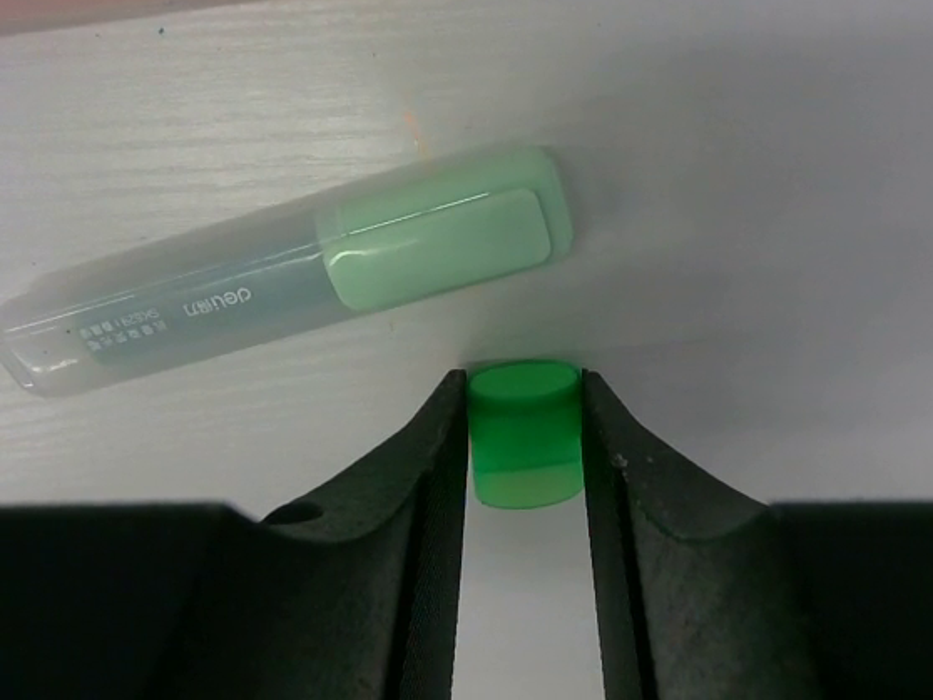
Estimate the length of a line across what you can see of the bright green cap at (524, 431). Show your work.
Real size ≈ 3.1 cm
Edges: (523, 363), (527, 507)
Size in pixels = √((527 − 523)² + (507 − 363)²) = 144 px
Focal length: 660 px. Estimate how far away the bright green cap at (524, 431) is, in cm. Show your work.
Distance = focal length × real size / size in pixels = 660 × 3.1 / 144 = 14.2 cm
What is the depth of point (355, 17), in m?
0.115
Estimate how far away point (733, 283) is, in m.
0.143
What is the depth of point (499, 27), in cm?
11.7
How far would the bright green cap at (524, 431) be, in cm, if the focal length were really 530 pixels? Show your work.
Distance = focal length × real size / size in pixels = 530 × 3.1 / 144 = 11.4 cm
